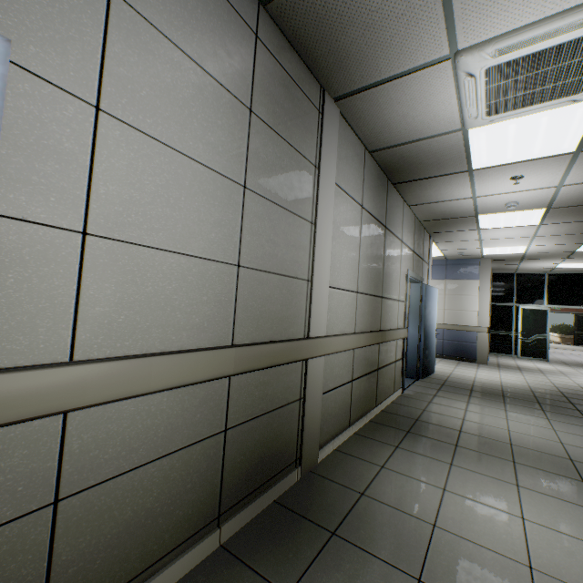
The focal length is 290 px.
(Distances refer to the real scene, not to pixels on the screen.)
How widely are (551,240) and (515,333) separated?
593cm

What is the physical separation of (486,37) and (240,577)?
141 inches

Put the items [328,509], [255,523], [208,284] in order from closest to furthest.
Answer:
[208,284] → [255,523] → [328,509]

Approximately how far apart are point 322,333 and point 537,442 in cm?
306

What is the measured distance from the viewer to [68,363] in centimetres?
103

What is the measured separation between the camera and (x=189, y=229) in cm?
147

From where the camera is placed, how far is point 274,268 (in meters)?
2.06

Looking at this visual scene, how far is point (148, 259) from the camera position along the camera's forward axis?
4.27 ft

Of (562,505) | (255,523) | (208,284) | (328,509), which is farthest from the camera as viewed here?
(562,505)

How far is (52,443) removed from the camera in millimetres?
1033

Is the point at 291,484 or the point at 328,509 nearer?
the point at 328,509

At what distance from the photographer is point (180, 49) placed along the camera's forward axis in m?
1.41

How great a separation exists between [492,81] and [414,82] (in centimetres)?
57

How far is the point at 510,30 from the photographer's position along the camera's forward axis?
6.25 ft

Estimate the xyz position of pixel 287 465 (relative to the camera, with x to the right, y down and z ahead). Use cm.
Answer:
(-3, 135, 226)

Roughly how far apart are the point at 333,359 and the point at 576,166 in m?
3.74

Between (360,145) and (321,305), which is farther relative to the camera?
(360,145)

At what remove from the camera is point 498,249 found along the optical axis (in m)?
7.84

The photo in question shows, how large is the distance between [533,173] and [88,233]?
4.84 meters

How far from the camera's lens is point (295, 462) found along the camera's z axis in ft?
7.73

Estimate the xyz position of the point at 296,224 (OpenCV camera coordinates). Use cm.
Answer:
(4, -52, 227)

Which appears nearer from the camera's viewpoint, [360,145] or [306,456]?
[306,456]

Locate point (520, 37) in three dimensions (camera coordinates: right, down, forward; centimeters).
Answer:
(150, -166, 191)
